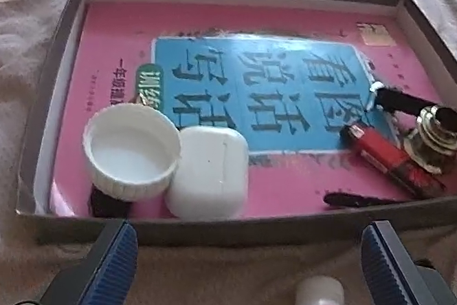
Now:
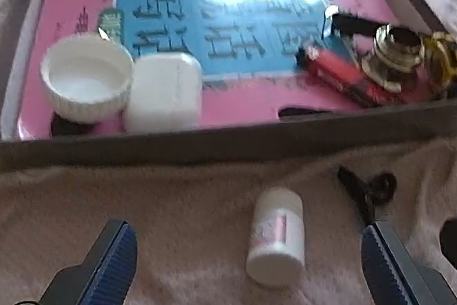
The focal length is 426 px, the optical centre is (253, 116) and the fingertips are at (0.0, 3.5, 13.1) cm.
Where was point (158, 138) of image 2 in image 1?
[205, 224]
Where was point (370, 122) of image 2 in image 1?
[412, 211]
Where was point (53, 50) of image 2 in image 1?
[96, 118]
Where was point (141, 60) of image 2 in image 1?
[186, 132]
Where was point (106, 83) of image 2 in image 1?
[151, 160]
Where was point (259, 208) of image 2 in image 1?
[302, 296]
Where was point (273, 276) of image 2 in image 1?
out of view
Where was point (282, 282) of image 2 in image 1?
out of view
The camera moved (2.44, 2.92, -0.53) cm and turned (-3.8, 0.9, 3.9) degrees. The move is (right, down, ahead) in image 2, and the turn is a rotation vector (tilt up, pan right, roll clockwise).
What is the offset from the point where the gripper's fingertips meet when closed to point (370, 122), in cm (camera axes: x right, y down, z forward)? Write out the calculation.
Match in image 1: (412, 211)
Lens distortion: too large to triangulate
Depth ≈ 23.3 cm
Right of the camera ≈ 6.6 cm
Down from the camera ≈ 0.3 cm
Offset = (right, down, depth) - fingertips = (6.6, 0.3, 23.3) - (0.0, 3.5, 13.1) = (6.6, -3.2, 10.2) cm
Between the fingers? no
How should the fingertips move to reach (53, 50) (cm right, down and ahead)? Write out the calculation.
Match in image 1: (96, 118)
Lens distortion: too large to triangulate
Depth ≈ 21.0 cm
Right of the camera ≈ -10.8 cm
Down from the camera ≈ -3.6 cm
Offset = (right, down, depth) - fingertips = (-10.8, -3.6, 21.0) - (0.0, 3.5, 13.1) = (-10.8, -7.1, 7.9) cm
Between the fingers? no
